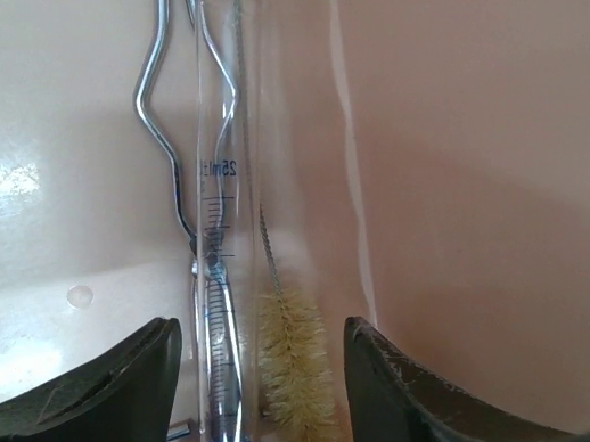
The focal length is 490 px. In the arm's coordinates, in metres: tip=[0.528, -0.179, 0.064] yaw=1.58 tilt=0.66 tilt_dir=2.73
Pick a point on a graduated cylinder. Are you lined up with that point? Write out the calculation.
Graduated cylinder: at (221, 253)
Going straight down, the gripper lands at: (239, 297)
Gap right in the picture ≈ -0.006 m
Gap up in the picture ≈ 0.016 m
Picture right, in the arm's axes = (cos(yaw), sin(yaw)) = (cos(1.58), sin(1.58)) = (-0.009, 1.000)
Picture up, in the arm's axes = (-sin(yaw), cos(yaw)) = (-1.000, -0.009)
Move = gap right · picture right + gap up · picture up = -0.006 · (-0.009, 1.000) + 0.016 · (-1.000, -0.009) = (-0.016, -0.006) m
Target = tip + move = (0.528, -0.179) + (-0.016, -0.006) = (0.512, -0.185) m
Distance to move = √((-0.016)² + (-0.006)²) = 0.017 m
Lined up (within 0.02 m)? 0.017 < 0.02, so yes
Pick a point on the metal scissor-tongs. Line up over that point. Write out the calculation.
Metal scissor-tongs: at (142, 105)
Going straight down, the gripper lands at: (239, 297)
Gap right in the picture ≈ -0.029 m
Gap up in the picture ≈ 0.065 m
Picture right, in the arm's axes = (cos(yaw), sin(yaw)) = (cos(1.58), sin(1.58)) = (-0.009, 1.000)
Picture up, in the arm's axes = (-sin(yaw), cos(yaw)) = (-1.000, -0.009)
Move = gap right · picture right + gap up · picture up = -0.029 · (-0.009, 1.000) + 0.065 · (-1.000, -0.009) = (-0.065, -0.030) m
Target = tip + move = (0.528, -0.179) + (-0.065, -0.030) = (0.463, -0.209) m
Distance to move = √((-0.065)² + (-0.030)²) = 0.072 m
Already lined up (within 0.02 m)? 0.072 ≥ 0.02, so no
